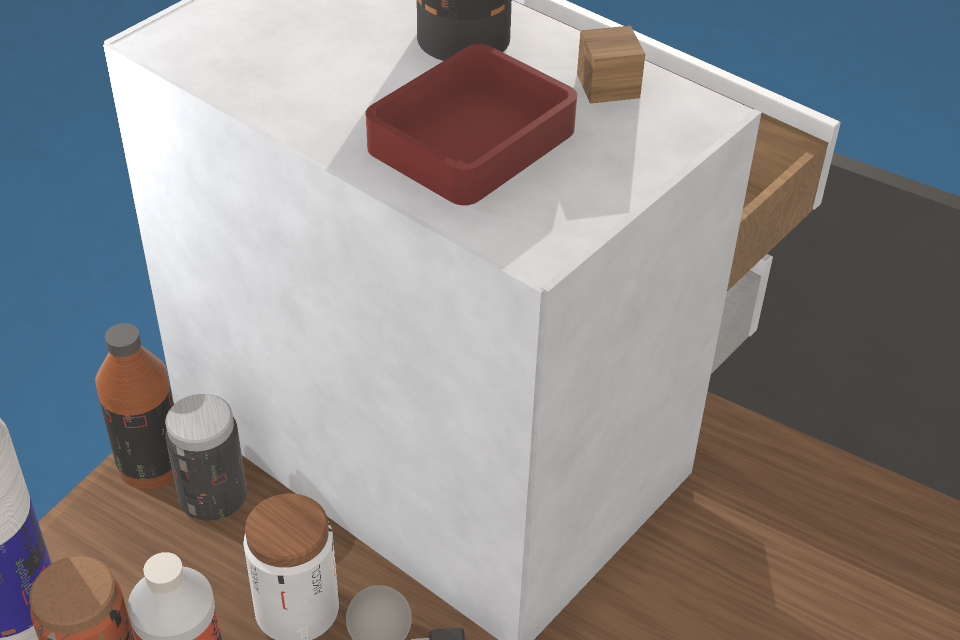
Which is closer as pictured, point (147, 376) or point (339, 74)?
point (339, 74)

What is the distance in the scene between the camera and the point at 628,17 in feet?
12.160

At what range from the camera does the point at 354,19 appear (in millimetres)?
1154

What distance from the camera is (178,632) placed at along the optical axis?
1.107 metres

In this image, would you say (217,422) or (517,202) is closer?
(517,202)

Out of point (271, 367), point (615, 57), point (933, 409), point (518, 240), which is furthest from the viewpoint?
point (933, 409)

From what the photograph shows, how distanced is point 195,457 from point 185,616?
0.179 metres

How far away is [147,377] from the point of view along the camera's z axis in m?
1.259

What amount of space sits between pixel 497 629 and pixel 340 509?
0.189 metres

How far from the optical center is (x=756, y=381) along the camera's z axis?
5.271 feet

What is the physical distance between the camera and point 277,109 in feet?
3.482

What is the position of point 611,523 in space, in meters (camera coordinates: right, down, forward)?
(0.118, 0.182, 1.248)

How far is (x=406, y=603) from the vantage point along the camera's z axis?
1.204 meters

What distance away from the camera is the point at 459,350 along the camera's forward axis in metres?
1.020

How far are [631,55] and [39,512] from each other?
5.843ft

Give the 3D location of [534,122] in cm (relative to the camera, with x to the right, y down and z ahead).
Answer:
(3.9, -14.2, 100.2)

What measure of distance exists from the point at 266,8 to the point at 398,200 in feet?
0.910
